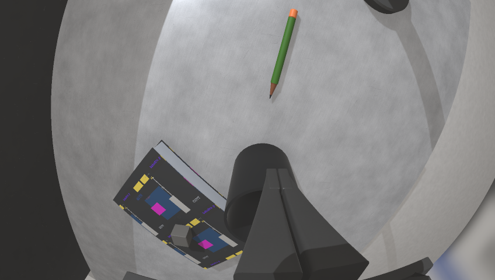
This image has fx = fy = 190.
left or right to line up w/ the mug?
=> left
Which way should you move, and how far in each direction, so you point directly at the book? Roughly is fine. Write numbers in words.
=> twelve centimetres left, then ten centimetres down
Ignoring left-right and up-down, how far ahead of the fingers along the gripper's pointing direction is the book? Roughly is fine. Write numbers in words.
=> nine centimetres
does the gripper need to shift right to line up with the block
True or false?
=> false
Is the gripper currently to the right of the pen, so that it must move left? True or false?
=> false
I need to know whether point (260, 179) is less than 9 centimetres from the hand's fingertips. True or false?
=> true
